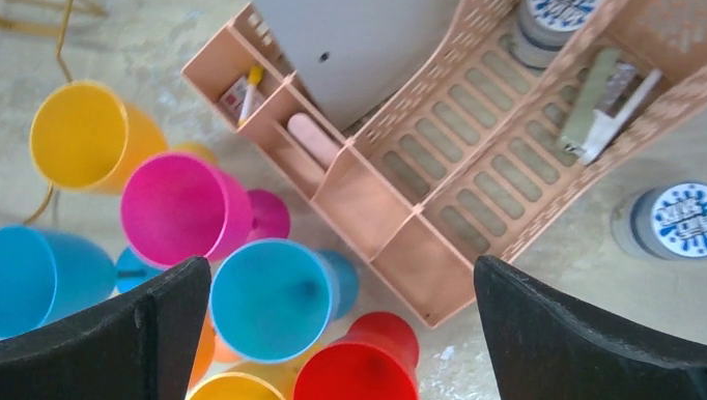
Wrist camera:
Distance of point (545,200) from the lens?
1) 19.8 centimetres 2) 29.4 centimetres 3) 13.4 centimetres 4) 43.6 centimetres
4) 43.6 centimetres
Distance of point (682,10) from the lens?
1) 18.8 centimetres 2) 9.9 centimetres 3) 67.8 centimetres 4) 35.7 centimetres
4) 35.7 centimetres
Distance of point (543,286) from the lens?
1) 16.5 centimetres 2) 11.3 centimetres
2) 11.3 centimetres
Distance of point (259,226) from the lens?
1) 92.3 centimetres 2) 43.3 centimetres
2) 43.3 centimetres
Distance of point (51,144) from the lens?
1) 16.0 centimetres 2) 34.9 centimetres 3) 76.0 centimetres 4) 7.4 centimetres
2) 34.9 centimetres
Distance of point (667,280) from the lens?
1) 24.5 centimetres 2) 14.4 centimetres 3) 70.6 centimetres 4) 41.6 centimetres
4) 41.6 centimetres
